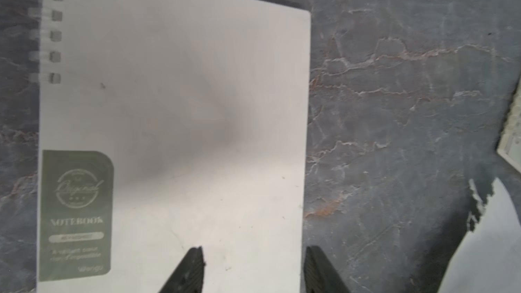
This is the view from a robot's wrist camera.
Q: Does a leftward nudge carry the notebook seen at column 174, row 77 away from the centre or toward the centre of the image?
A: away from the centre
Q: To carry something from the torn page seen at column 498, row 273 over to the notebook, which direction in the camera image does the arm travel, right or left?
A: left
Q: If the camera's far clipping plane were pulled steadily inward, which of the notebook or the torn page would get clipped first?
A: the torn page
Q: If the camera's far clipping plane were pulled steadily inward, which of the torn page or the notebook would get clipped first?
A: the torn page
